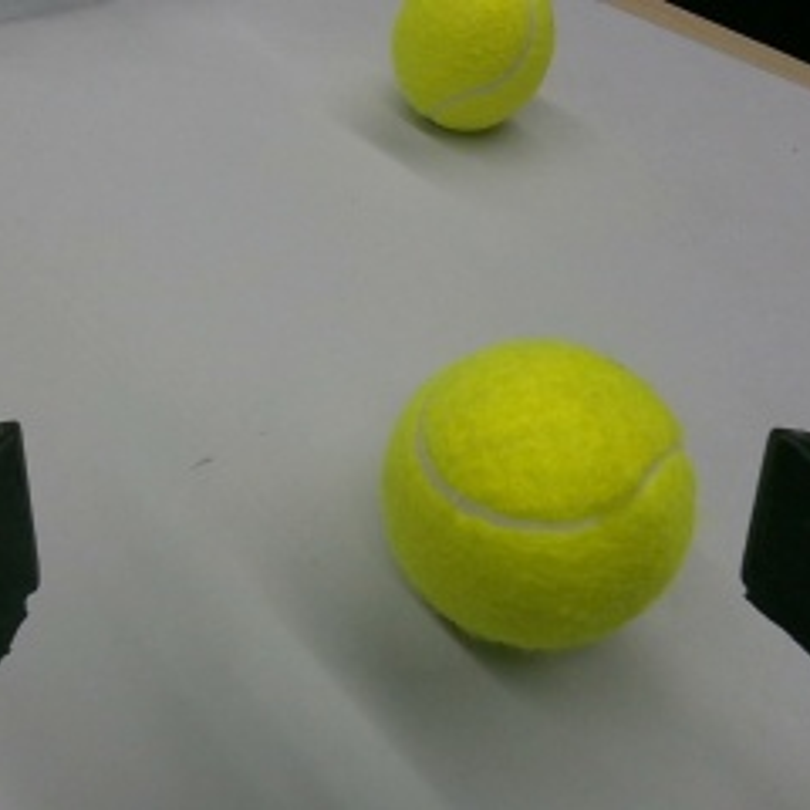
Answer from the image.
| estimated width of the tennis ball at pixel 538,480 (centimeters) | 6.0 |
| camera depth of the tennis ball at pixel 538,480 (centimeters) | 13.1 |
